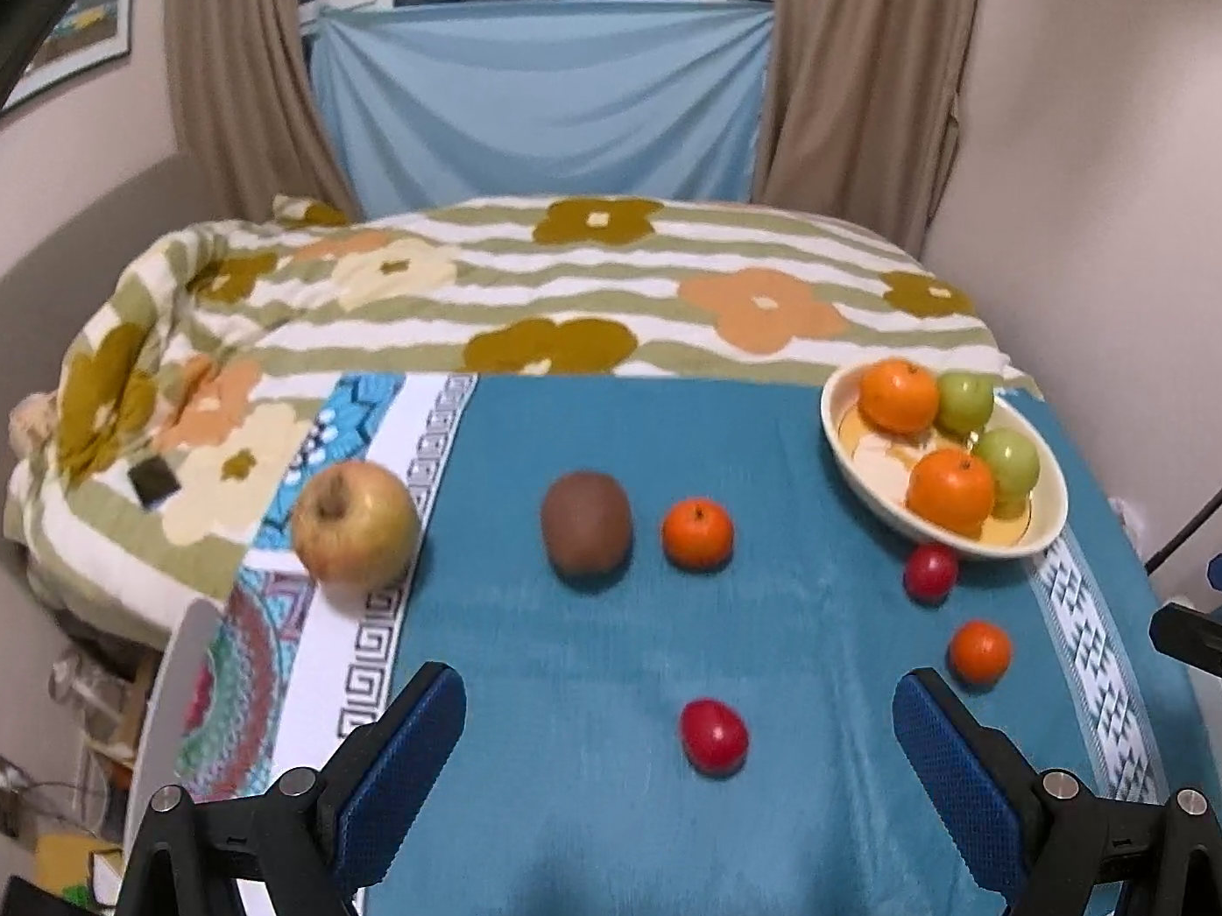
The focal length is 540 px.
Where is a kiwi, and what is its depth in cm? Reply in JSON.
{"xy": [588, 524], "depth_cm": 27.1}
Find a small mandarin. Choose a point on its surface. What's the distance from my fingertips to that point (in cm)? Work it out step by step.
Where the fingertips would meet: pixel (679, 659), depth ≈ 13.1 cm
Small mandarin: pixel (698, 532), depth ≈ 28.2 cm
Ahead = object depth − fingertip depth = 28.2 − 13.1 = 15.1 cm
Right of the fingertips ≈ 1.0 cm
Down from the fingertips ≈ -2.7 cm
Straight-line distance = √(ahead² + right² + down²) = √(15.1² + 1.0² + (-2.7)²) = 15.4 cm
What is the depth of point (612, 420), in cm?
37.5
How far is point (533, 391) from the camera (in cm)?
39.0
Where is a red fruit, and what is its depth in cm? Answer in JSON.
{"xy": [713, 734], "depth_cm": 21.4}
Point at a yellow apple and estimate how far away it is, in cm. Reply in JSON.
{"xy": [355, 524], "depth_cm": 22.8}
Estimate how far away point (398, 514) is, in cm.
24.5
